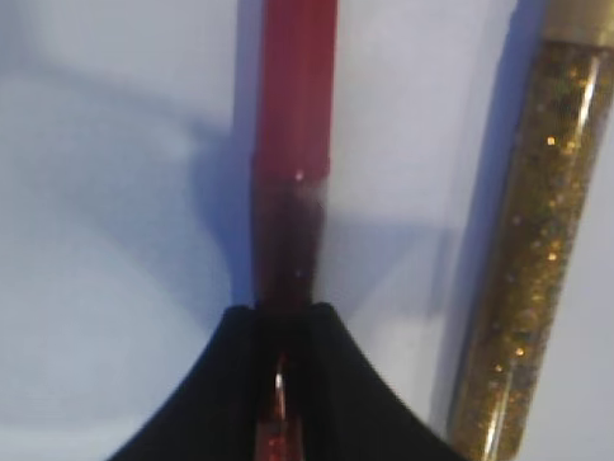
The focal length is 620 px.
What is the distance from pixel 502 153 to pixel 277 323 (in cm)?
5.4

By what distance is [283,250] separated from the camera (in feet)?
0.38

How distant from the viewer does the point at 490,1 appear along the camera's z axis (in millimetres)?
110

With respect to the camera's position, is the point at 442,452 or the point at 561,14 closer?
the point at 442,452

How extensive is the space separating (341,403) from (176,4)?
0.07 m

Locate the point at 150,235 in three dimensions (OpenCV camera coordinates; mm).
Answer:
(-30, 1, 118)

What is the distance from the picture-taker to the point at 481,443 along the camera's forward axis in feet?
0.45

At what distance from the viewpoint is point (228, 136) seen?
0.370 ft

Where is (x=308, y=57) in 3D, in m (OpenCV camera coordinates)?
(0.000, -0.029, 0.102)

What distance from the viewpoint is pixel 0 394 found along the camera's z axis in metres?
0.13

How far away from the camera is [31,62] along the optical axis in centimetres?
10.3

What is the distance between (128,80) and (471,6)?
62mm

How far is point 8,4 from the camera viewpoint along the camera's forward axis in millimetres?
99

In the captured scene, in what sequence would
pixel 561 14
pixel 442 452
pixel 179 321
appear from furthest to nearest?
pixel 179 321, pixel 561 14, pixel 442 452

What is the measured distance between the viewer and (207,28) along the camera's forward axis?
105mm

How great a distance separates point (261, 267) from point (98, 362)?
41 millimetres

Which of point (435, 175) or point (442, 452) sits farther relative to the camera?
point (435, 175)

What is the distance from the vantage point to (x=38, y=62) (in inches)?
4.05

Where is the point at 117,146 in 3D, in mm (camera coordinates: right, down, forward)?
(-34, -15, 111)

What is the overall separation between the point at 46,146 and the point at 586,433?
0.14m

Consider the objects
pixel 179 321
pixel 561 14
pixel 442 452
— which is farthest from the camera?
pixel 179 321

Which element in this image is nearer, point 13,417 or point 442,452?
point 442,452
